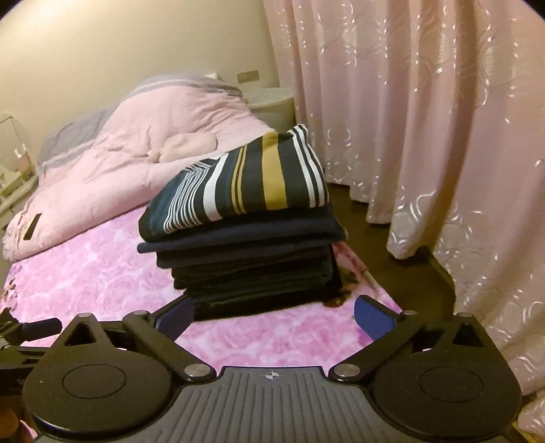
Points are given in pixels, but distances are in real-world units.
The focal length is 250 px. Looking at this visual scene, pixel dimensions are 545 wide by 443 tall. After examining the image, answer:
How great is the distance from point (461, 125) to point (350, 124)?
0.60m

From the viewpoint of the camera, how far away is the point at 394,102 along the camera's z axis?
2.589ft

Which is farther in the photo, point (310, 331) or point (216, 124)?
point (216, 124)

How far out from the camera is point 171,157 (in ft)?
3.05

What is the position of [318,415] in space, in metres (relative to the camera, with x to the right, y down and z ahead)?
(0.010, 0.038, 0.042)

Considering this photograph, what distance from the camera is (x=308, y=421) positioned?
0.04m

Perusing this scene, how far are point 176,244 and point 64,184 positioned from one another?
3.536 ft

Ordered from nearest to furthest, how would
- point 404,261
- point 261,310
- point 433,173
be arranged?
point 261,310 < point 433,173 < point 404,261

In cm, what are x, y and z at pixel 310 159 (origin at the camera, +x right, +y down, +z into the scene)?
(6.4, -11.1, 38.2)

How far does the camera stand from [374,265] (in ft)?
3.61

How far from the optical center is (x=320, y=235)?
0.41 meters

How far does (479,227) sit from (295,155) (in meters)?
0.76

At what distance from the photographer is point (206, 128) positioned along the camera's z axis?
41.36 inches

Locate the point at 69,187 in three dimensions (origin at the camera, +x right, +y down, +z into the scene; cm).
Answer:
(-95.2, -21.0, 92.2)

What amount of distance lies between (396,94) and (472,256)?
0.67m

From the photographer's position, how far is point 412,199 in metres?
0.88

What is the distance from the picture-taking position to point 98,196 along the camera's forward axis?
0.84 meters

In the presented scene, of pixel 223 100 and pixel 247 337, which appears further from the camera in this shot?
pixel 223 100

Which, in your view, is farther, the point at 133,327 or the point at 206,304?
the point at 206,304

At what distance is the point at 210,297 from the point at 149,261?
271mm

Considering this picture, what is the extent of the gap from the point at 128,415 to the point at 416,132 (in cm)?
96.2

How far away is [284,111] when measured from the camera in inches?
58.24

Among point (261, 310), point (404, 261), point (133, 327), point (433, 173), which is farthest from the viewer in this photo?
point (404, 261)
